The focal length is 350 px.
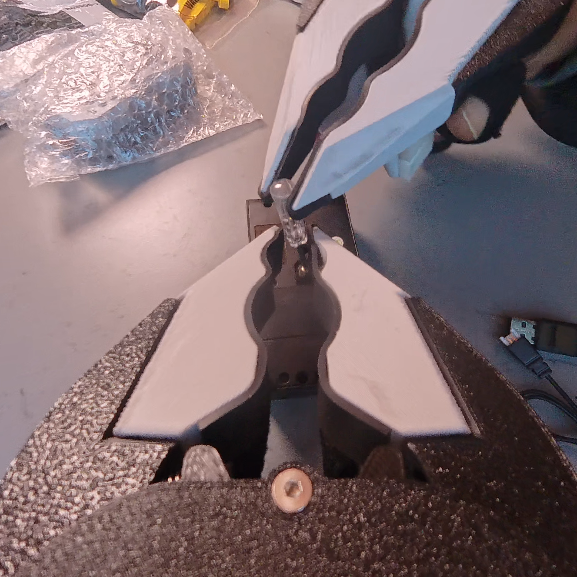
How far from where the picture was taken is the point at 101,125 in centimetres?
21.2

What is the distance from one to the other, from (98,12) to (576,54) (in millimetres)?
355

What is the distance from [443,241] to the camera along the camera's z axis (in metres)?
0.209

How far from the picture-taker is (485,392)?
7.1cm

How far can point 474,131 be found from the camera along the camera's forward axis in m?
0.145

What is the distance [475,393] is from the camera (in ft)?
0.233

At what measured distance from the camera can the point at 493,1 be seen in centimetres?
10.7

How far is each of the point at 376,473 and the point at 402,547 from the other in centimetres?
1.2

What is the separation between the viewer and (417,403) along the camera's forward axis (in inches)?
2.74

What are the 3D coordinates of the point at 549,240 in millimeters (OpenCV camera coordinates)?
(163, -30, 208)

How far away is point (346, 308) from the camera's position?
94 mm

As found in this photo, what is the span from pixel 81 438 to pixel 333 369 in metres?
0.049

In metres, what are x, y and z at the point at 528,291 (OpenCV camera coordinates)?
(0.137, 0.002, 0.193)

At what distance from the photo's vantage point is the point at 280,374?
0.561 ft

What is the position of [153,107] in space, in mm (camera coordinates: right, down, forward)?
(-87, -118, 227)
